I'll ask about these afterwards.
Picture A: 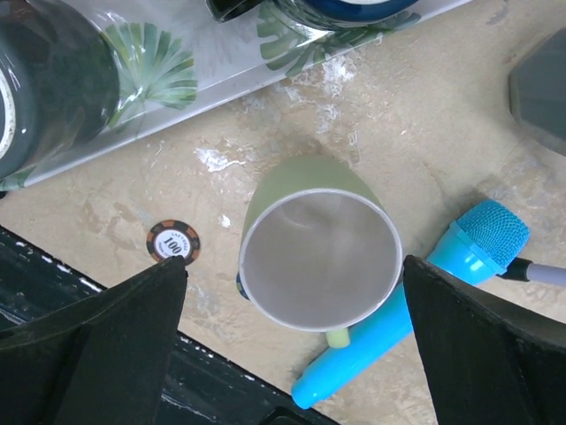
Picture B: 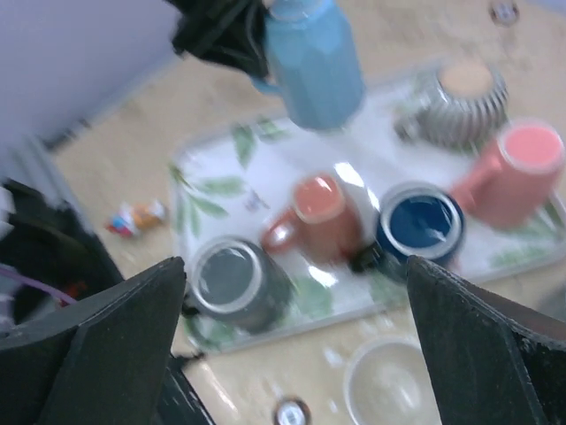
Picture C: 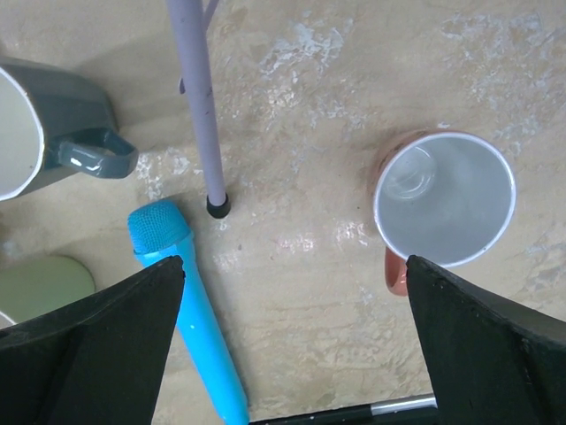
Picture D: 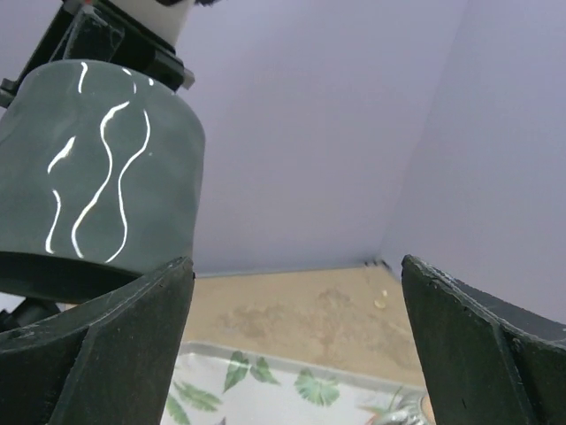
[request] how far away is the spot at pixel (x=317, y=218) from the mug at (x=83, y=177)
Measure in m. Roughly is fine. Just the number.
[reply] 0.79
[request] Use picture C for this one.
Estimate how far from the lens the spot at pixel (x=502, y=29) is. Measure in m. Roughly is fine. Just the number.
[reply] 0.28
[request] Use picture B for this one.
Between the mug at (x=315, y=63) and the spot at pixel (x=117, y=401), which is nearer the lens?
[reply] spot at pixel (x=117, y=401)
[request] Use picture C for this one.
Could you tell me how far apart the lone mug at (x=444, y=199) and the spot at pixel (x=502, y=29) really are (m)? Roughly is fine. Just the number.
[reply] 0.13
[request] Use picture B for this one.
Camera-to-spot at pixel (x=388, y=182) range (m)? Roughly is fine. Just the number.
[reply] 0.47
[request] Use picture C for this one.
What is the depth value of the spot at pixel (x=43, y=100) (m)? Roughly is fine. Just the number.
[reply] 0.22
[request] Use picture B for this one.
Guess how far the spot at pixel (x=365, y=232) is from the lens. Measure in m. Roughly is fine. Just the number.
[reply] 0.45
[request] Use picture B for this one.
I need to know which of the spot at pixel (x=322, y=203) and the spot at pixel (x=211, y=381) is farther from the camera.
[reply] spot at pixel (x=211, y=381)
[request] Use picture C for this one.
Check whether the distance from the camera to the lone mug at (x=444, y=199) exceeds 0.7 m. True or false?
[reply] False
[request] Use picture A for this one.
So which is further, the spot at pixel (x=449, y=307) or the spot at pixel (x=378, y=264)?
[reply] spot at pixel (x=378, y=264)
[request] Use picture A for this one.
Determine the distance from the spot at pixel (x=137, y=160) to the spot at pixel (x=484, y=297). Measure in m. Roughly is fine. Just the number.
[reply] 0.24
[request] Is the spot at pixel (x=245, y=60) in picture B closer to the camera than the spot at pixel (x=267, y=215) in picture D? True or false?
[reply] True
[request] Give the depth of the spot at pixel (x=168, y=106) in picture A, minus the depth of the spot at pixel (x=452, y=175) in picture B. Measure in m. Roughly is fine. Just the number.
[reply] -0.21
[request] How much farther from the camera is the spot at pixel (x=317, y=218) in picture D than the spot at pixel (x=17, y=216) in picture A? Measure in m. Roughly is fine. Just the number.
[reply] 0.63
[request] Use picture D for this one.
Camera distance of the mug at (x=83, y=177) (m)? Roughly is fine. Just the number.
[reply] 0.14
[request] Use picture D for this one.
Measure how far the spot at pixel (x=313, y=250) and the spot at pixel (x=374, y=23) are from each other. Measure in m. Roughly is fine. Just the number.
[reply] 0.52
